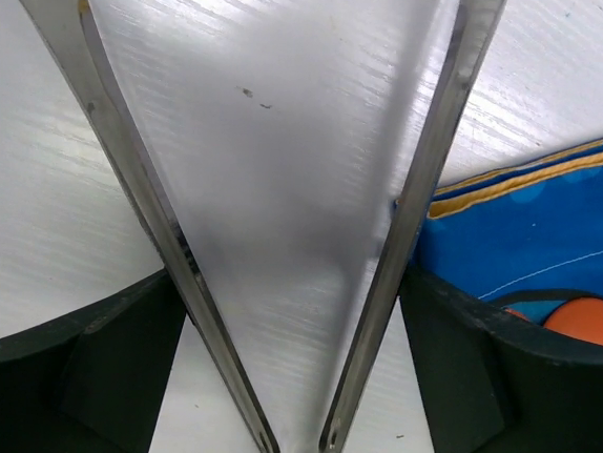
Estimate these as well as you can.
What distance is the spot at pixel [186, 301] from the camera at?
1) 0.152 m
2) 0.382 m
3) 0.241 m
1

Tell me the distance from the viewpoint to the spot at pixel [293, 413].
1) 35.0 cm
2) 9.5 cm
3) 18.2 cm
3

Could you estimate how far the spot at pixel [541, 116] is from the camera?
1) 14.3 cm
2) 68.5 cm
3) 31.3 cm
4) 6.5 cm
1

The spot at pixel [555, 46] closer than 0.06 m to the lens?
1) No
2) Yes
1

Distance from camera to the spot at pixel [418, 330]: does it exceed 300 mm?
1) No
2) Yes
1

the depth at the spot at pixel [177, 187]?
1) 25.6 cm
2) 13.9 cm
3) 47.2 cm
2

